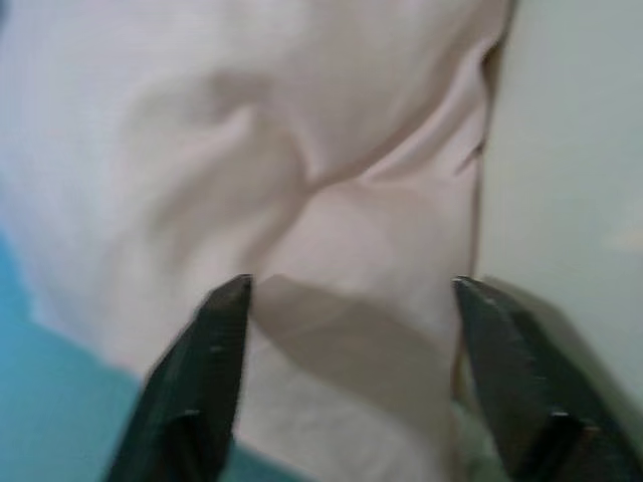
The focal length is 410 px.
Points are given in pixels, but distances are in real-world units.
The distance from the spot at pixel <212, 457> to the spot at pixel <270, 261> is 6 centimeters.
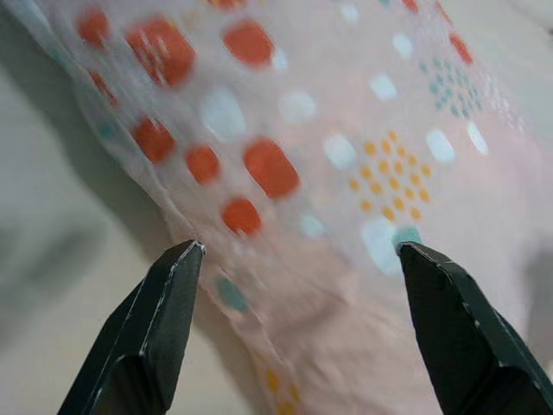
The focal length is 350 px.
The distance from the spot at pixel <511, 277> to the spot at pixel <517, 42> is 88 centimeters.
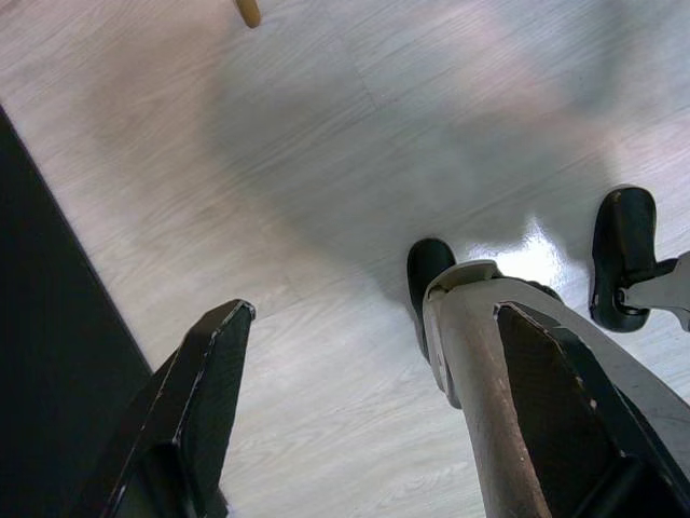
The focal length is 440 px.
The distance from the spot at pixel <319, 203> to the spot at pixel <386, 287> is 15 centimeters.
